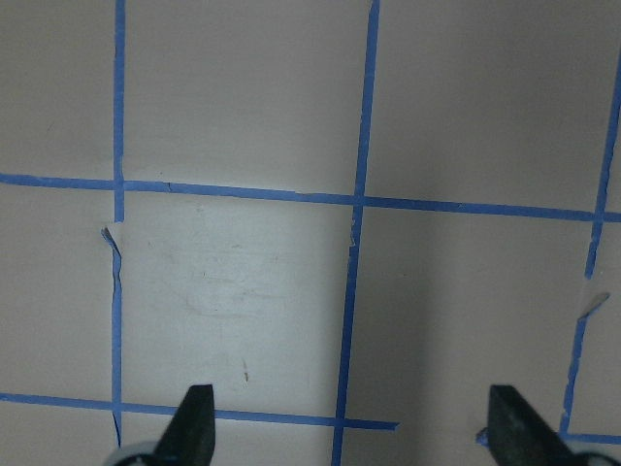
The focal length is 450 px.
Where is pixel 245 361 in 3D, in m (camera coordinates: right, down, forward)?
(-0.073, 0.137, 0.475)

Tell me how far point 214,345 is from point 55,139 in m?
0.26

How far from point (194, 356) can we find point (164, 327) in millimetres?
44

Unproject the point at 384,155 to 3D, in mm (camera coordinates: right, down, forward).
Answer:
(69, -75, 443)

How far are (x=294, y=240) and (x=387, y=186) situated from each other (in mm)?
108

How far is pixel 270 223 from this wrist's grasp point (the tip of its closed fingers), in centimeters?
30.6

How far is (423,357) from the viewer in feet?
1.55

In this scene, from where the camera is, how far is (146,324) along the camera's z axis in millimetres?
471

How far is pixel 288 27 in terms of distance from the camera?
42.6 centimetres

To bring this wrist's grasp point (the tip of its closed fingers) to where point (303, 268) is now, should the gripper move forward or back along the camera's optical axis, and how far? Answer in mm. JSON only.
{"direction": "forward", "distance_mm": 300}

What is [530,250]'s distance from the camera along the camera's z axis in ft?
1.49

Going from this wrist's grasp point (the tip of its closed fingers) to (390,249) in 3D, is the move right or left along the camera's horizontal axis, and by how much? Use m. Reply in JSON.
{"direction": "right", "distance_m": 0.065}

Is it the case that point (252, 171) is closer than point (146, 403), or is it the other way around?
point (252, 171)

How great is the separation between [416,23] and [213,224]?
0.28m

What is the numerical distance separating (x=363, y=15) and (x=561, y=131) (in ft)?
0.73

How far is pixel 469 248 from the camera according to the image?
455 millimetres

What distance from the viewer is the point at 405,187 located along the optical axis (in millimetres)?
447

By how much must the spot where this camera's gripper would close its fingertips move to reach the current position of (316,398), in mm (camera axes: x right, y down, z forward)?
(-10, 120, 320)

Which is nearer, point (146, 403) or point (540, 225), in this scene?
point (540, 225)

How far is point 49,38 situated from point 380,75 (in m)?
0.32

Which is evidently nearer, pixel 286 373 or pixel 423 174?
pixel 423 174

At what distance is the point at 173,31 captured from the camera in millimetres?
428

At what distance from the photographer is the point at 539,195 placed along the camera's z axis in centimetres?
44.7

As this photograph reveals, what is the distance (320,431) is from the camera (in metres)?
0.49

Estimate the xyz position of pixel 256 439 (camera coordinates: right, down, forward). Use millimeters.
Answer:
(-63, 225, 488)
